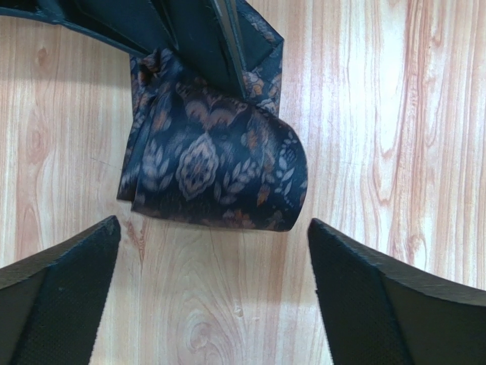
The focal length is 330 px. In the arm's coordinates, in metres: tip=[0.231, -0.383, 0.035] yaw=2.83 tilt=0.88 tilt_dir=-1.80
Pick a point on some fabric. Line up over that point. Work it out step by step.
Fabric: pixel (215, 163)
Where the gripper would land: (213, 227)
Gap right in the picture ≈ 0.004 m
Gap up in the picture ≈ 0.027 m
Picture right, in the arm's axes = (cos(yaw), sin(yaw)) = (cos(2.83), sin(2.83)) = (-0.952, 0.307)
Picture up, in the arm's axes = (-sin(yaw), cos(yaw)) = (-0.307, -0.952)
Move = gap right · picture right + gap up · picture up = 0.004 · (-0.952, 0.307) + 0.027 · (-0.307, -0.952) = (-0.012, -0.024) m
Goal = tip + move = (0.231, -0.383) + (-0.012, -0.024) = (0.219, -0.407) m
Length of the move = √((-0.012)² + (-0.024)²) = 0.027 m
Lined up already (within 0.02 m)? 0.027 ≥ 0.02, so no
